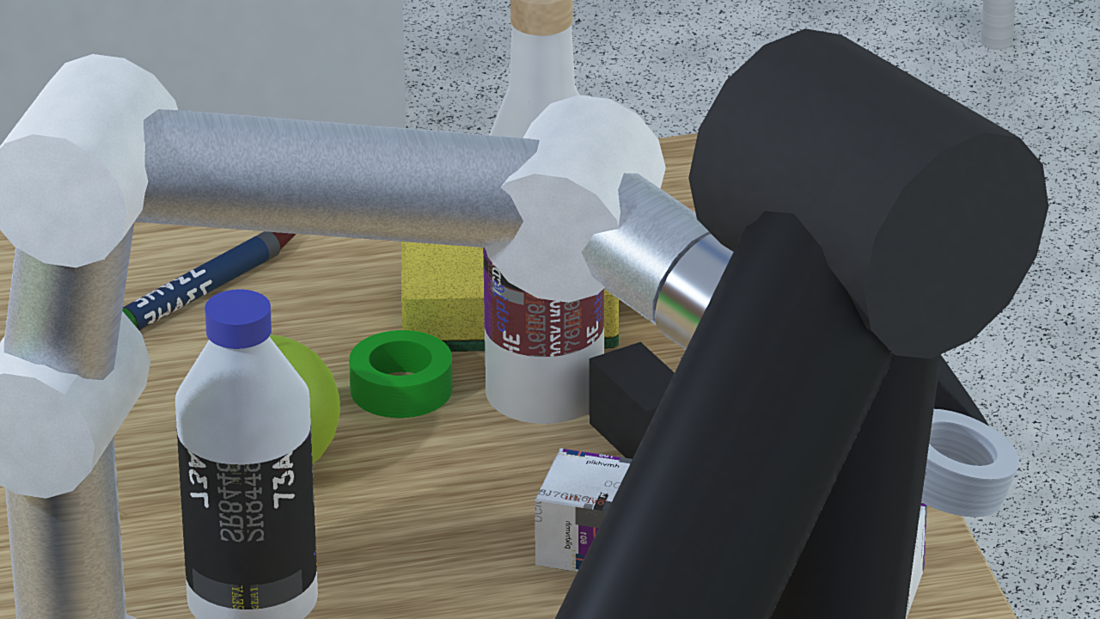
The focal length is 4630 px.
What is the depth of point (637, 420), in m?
2.269
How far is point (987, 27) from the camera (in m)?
3.993
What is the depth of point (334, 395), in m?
2.263
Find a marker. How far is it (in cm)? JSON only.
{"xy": [205, 278], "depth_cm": 241.3}
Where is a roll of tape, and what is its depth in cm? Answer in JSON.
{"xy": [405, 389], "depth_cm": 231.5}
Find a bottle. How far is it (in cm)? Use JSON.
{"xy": [246, 470], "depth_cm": 212.1}
